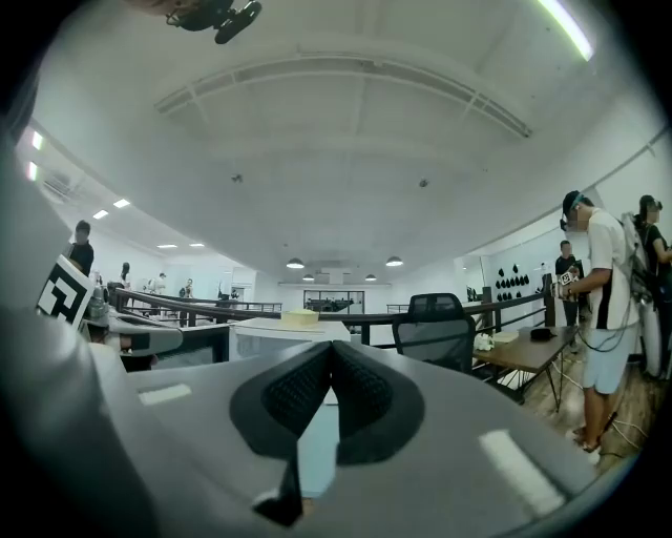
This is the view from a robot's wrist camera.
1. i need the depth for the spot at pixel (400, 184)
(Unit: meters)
3.052 m
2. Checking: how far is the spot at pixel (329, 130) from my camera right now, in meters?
2.022 m
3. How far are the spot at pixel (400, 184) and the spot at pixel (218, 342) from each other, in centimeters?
375.1 cm
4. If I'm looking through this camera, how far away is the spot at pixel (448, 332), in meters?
0.777 m
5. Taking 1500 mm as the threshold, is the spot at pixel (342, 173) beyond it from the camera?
yep
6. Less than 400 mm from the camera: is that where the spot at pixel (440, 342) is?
nope
